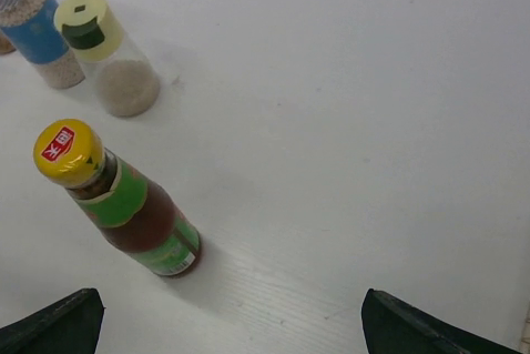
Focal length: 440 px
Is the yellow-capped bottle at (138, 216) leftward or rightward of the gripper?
left
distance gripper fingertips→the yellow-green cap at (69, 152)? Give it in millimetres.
114 mm
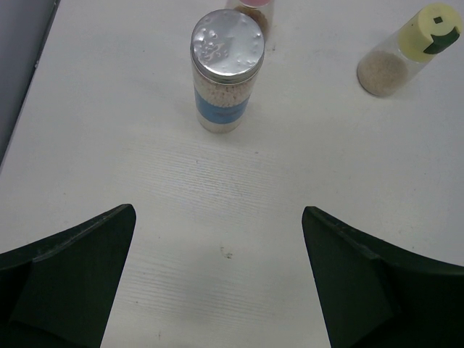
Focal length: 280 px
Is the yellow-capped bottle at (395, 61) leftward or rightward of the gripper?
right
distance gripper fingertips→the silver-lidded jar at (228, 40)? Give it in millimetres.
136 mm
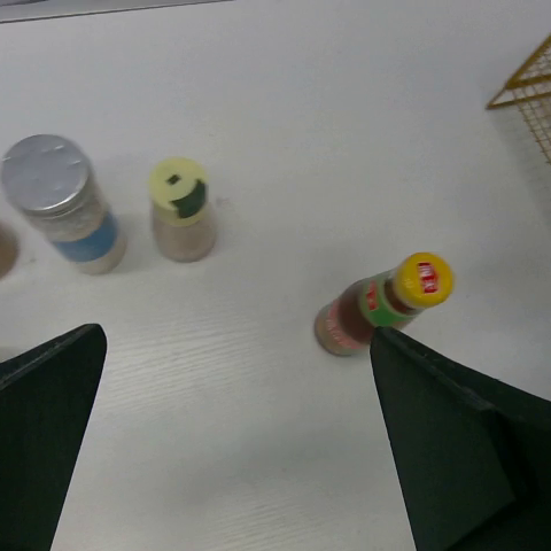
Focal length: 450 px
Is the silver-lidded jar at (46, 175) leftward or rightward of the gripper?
left
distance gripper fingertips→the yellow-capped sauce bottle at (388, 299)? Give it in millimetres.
157 mm
